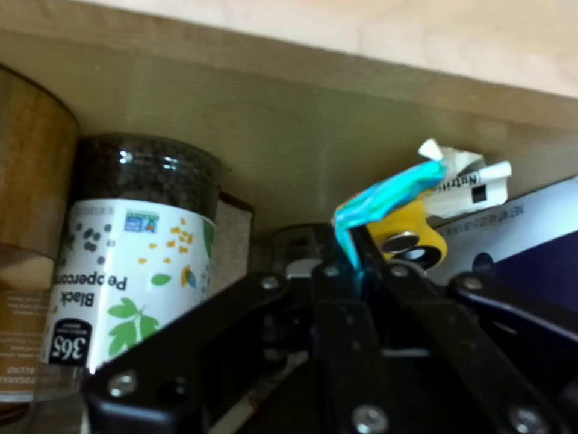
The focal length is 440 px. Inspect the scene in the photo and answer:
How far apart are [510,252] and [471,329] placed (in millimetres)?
161

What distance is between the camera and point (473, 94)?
135 mm

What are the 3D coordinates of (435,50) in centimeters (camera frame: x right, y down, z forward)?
(4.0, -4.6, 12.5)

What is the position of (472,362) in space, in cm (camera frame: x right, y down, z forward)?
(3.4, 2.7, 8.6)

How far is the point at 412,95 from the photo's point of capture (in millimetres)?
137

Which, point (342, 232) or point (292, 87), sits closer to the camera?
point (292, 87)

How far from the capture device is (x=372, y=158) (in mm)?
193

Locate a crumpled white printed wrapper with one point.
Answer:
[469,190]

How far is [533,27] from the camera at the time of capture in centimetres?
13.6

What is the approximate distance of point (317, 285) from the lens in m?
0.121

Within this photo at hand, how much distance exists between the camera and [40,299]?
0.184 meters

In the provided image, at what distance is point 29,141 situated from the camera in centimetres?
14.1

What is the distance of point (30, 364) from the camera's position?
0.173 metres

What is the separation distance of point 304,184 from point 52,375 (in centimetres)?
14.5

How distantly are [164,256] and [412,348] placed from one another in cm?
10.5

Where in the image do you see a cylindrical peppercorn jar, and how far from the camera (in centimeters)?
(133,272), 16.6 centimeters

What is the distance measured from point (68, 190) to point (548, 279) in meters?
0.217

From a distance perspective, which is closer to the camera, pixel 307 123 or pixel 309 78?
pixel 309 78
